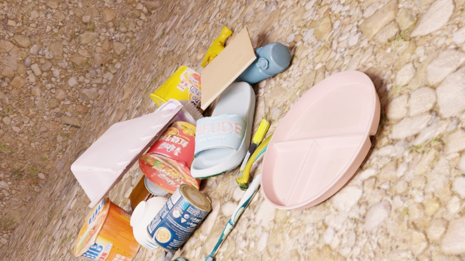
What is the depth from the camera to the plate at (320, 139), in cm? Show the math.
Edge pixels: (372, 81), (270, 203)
Actual size across the view: about 23.1 cm
Size in pixels = sqrt((372 - 270)^2 + (203 - 81)^2) = 159 px
Focal length: about 500 px
Depth = focal length * actual size / size in pixels = 500 * 23.1 / 159 = 72.6 cm
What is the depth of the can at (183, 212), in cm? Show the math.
Edge pixels: (201, 192), (158, 245)
Actual size across the view: about 12.9 cm
Size in pixels = sqrt((201 - 158)^2 + (245 - 192)^2) = 68 px
Depth = focal length * actual size / size in pixels = 500 * 12.9 / 68 = 94.9 cm
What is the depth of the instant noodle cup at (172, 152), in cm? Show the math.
Edge pixels: (173, 122), (173, 192)
Actual size across the view: about 14.6 cm
Size in pixels = 192 - 122 = 70 px
Depth = focal length * actual size / size in pixels = 500 * 14.6 / 70 = 104.3 cm
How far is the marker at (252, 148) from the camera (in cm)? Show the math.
Edge pixels: (267, 120), (240, 172)
Actual size across the view: about 10.7 cm
Size in pixels = sqrt((267 - 240)^2 + (172 - 120)^2) = 59 px
Depth = focal length * actual size / size in pixels = 500 * 10.7 / 59 = 90.7 cm
